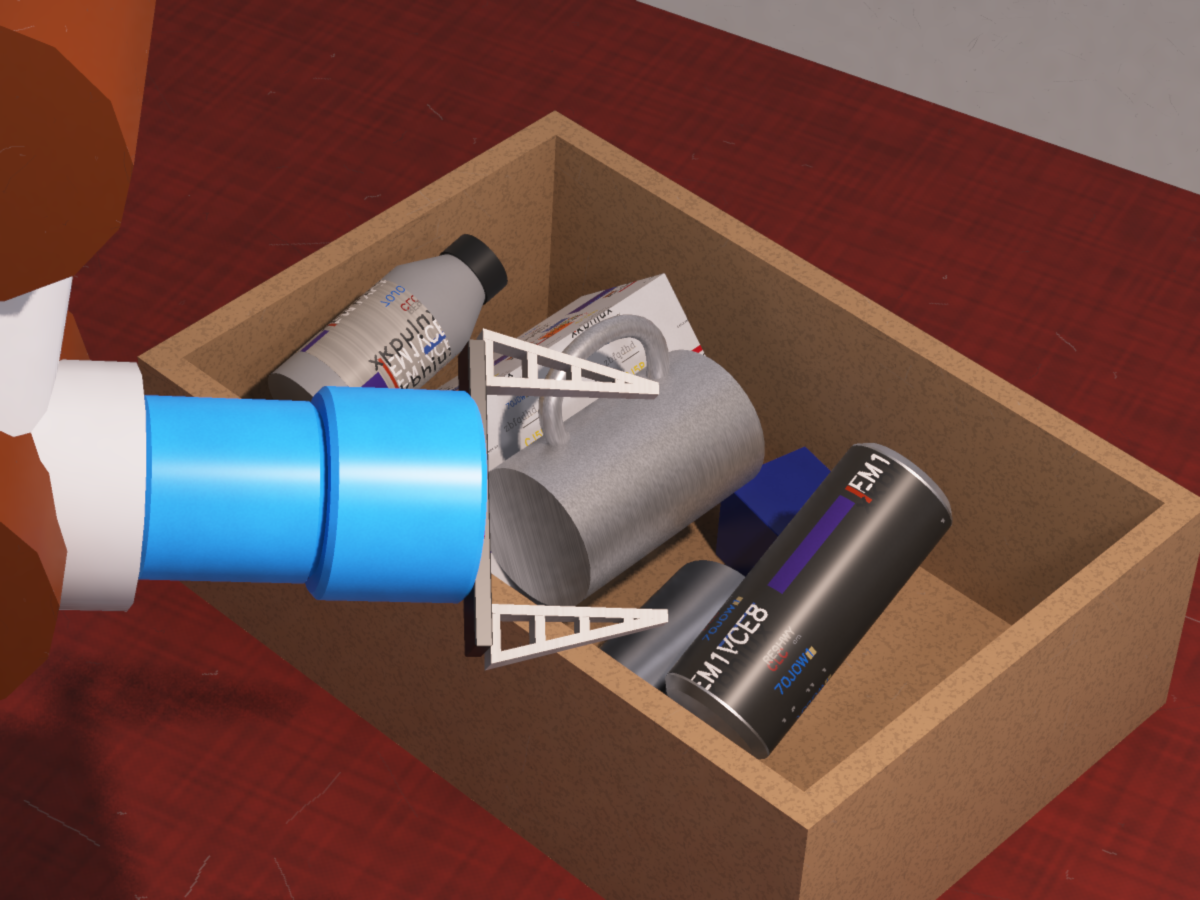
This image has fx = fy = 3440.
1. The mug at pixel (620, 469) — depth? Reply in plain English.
The range from the camera to the mug at pixel (620, 469) is 1.43m.
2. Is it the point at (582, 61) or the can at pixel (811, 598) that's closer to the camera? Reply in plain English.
Of the point at (582, 61) and the can at pixel (811, 598), the shallower in depth is the can at pixel (811, 598).
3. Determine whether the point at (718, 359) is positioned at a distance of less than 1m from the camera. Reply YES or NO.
NO
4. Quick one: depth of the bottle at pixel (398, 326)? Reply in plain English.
The depth of the bottle at pixel (398, 326) is 1.48m.
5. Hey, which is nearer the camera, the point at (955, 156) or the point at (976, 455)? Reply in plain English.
Weighing the point at (955, 156) against the point at (976, 455) for camera distance, the nearer is the point at (976, 455).
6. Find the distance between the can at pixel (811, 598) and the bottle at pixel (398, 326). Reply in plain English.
From the can at pixel (811, 598) to the bottle at pixel (398, 326) it is 0.23m.
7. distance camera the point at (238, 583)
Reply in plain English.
The depth at the point at (238, 583) is 1.51m.
